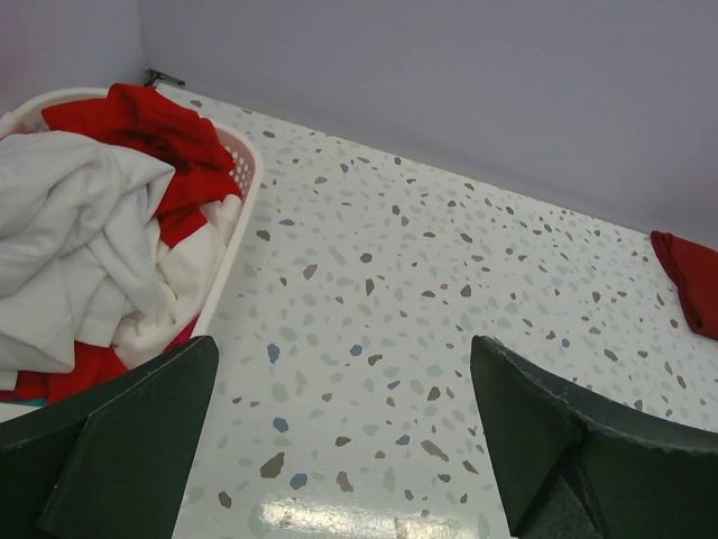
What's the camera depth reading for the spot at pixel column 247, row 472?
~36.8cm.

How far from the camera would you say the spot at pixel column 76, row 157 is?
~31.2cm.

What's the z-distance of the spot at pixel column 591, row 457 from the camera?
~7.1cm.

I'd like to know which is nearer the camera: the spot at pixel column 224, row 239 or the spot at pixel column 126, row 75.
The spot at pixel column 224, row 239.

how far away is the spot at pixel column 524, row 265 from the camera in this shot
~64.7cm.

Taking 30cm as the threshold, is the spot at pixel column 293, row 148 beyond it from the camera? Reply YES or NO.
YES.

